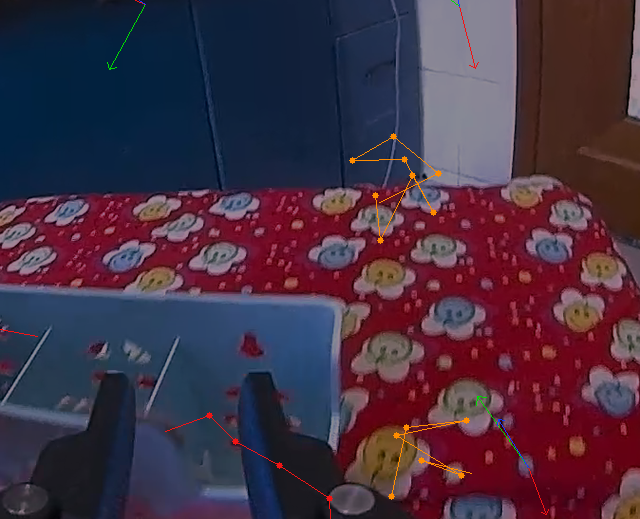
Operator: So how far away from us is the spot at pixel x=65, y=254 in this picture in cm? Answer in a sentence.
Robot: In camera coordinates, the spot at pixel x=65, y=254 has a depth of 44.3 centimeters.
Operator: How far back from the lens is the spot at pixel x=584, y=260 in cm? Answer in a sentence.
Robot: The spot at pixel x=584, y=260 sits 39.9 centimeters from the camera.
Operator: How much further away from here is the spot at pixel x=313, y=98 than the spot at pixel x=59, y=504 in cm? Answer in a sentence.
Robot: From the camera, the spot at pixel x=313, y=98 is more distant than the spot at pixel x=59, y=504 by 115.8 centimeters.
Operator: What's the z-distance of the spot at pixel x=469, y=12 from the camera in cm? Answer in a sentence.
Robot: The spot at pixel x=469, y=12 lies at roughly 138.7 centimeters from the camera.
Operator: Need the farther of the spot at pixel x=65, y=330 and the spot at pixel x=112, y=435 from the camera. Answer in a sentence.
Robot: Of the two, the spot at pixel x=65, y=330 and the spot at pixel x=112, y=435, the farther is the spot at pixel x=65, y=330.
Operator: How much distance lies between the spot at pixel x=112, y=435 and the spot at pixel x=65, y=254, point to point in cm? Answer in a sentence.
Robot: The spot at pixel x=65, y=254 lies at a distance from the spot at pixel x=112, y=435 of about 39.1 centimeters.
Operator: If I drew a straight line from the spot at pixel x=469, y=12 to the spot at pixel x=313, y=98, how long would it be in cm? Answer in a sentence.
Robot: The real-world distance between the spot at pixel x=469, y=12 and the spot at pixel x=313, y=98 is approximately 52.7 centimeters.
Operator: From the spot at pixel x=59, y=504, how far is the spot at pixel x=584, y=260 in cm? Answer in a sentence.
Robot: The distance from the spot at pixel x=59, y=504 to the spot at pixel x=584, y=260 is 40.2 centimeters.
